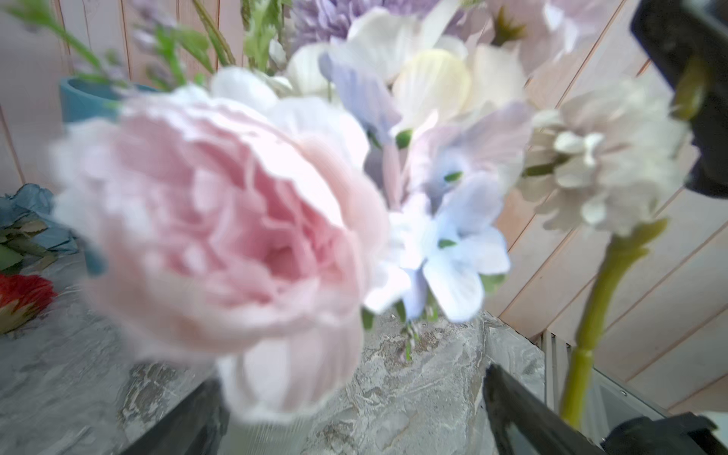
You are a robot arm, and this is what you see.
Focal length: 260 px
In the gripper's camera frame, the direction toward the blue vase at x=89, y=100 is up.
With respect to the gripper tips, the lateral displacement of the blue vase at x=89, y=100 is 0.188 m left.
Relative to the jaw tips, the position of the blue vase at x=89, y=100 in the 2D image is higher.
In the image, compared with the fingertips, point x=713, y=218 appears higher.
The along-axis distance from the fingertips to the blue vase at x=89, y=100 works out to 0.144 m.
